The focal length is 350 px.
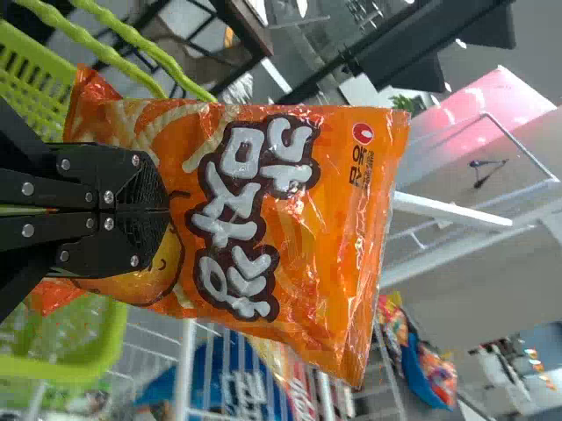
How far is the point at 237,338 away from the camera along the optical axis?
0.45 meters

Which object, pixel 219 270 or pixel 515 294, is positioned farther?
pixel 515 294

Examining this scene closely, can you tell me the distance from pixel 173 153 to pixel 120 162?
4.2 centimetres

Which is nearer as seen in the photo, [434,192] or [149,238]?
[149,238]

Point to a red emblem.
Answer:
(363, 134)

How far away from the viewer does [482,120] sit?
1.75m

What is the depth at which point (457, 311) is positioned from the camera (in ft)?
5.49

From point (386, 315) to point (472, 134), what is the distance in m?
1.10

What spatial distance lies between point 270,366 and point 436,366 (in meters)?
1.16

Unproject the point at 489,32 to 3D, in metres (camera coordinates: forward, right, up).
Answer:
(1.539, 0.919, 0.796)

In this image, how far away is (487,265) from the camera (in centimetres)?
147.4

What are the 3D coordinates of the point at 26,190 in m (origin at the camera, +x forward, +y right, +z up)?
(0.094, -0.071, 0.005)

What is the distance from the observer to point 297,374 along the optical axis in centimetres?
46.1

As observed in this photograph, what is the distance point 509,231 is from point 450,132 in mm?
1599

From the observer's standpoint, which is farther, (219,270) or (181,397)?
(181,397)

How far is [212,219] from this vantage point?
164 mm

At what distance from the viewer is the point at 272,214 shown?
15.4cm

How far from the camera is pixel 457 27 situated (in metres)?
1.52
